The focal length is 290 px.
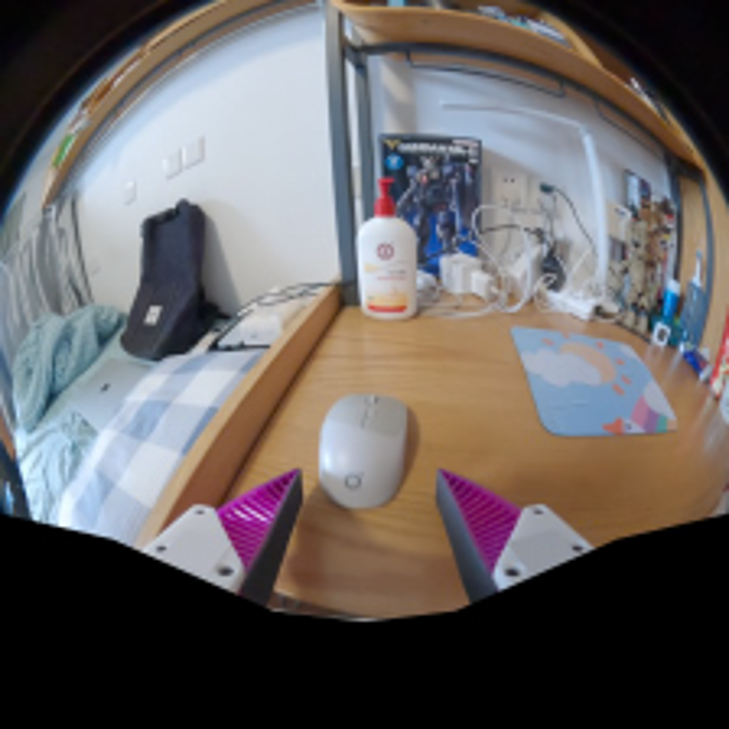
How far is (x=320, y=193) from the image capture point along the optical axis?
0.570 meters

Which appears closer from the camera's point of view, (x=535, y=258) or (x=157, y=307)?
(x=535, y=258)

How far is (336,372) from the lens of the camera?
0.327 metres

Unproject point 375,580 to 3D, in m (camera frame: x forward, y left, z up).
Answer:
(0.141, -0.007, -0.138)

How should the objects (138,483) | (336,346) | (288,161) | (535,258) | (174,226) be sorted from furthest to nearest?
(174,226)
(288,161)
(535,258)
(336,346)
(138,483)

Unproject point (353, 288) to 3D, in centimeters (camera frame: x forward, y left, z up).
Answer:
(45.1, 1.9, 12.2)

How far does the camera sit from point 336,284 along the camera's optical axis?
45.0cm

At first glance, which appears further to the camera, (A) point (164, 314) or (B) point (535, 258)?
(A) point (164, 314)

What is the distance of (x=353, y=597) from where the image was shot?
13.2 cm

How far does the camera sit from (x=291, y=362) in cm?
31.9

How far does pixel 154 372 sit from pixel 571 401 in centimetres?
66.4

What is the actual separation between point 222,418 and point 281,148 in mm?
640

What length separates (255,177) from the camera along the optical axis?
0.566 metres

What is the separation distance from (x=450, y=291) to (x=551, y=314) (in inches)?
7.67

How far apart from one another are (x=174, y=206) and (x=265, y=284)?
44.2cm

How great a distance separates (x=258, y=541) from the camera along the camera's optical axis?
82mm

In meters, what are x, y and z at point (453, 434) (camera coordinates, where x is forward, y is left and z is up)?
(0.241, -0.079, -0.063)

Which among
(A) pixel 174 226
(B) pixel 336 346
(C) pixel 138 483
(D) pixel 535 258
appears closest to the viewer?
(C) pixel 138 483

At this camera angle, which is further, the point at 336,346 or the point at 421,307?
the point at 421,307

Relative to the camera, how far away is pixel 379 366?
1.084ft

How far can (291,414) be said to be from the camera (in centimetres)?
27.6

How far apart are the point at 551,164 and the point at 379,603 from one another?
0.753m

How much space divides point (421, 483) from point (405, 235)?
11.68 inches
